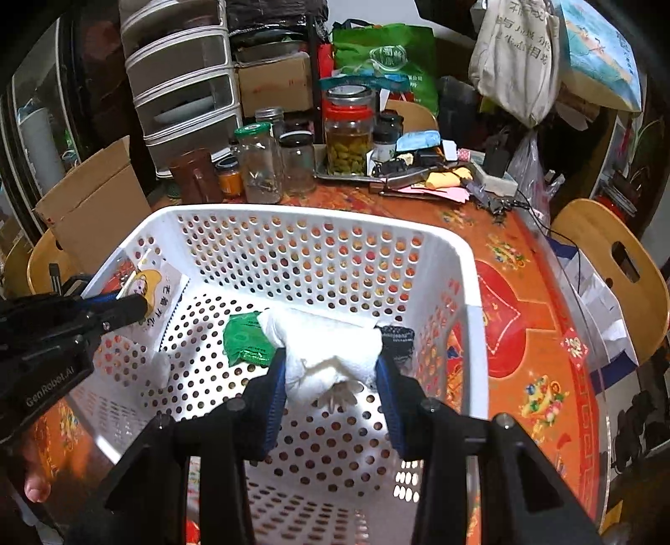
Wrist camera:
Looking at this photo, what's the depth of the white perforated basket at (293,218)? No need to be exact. ~20 centimeters
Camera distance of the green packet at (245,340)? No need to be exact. ~24 centimeters
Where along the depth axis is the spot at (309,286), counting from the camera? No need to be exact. ~25 centimeters
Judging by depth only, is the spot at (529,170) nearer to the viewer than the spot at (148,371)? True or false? false
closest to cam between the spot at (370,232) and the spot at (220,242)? the spot at (370,232)
